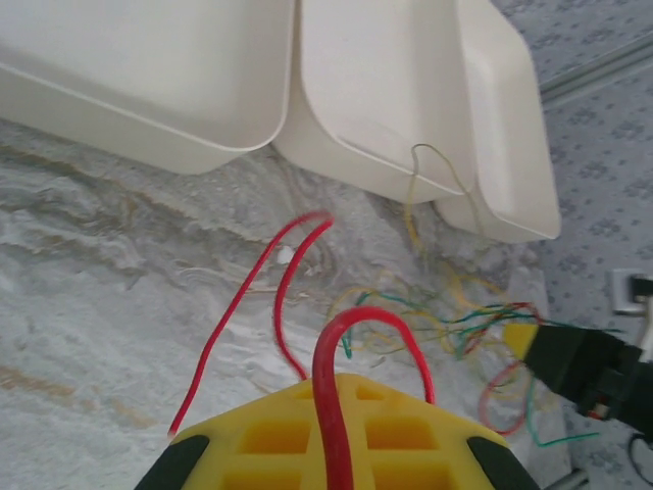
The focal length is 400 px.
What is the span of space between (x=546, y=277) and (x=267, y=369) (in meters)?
0.684

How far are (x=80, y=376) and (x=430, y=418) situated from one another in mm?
241

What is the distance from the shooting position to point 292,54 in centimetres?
30.9

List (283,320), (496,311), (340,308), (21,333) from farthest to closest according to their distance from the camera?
(496,311)
(340,308)
(283,320)
(21,333)

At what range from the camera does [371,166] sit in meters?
0.360

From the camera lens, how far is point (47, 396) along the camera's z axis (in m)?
0.224

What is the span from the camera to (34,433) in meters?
0.217

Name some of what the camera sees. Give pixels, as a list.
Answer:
- red cable (324, 392)

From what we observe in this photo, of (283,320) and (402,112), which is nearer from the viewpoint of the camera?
(283,320)

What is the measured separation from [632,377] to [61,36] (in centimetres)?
47.7

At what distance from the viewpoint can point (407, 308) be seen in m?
0.454

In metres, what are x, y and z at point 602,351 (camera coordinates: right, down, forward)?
(0.221, 0.086, 0.322)

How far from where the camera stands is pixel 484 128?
2.244 feet

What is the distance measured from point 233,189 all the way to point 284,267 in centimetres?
8.0

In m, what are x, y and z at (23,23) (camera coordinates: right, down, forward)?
(-0.193, -0.139, 0.249)

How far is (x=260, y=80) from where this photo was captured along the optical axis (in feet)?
1.035

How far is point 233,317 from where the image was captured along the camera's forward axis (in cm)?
30.9

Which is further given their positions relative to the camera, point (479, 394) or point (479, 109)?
point (479, 109)
